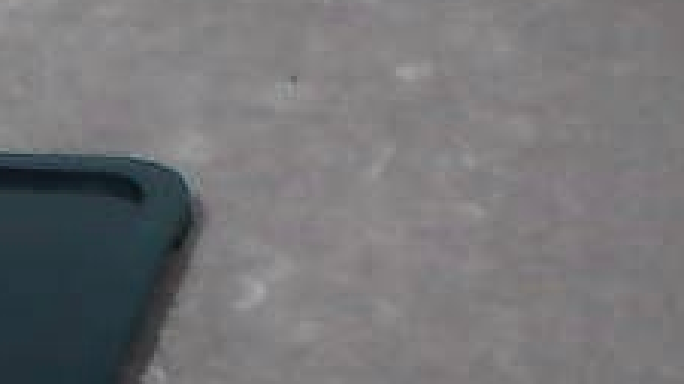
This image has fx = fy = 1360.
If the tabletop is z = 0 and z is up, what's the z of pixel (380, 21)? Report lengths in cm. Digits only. 0.0
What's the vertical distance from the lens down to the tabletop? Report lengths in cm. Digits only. 20.9
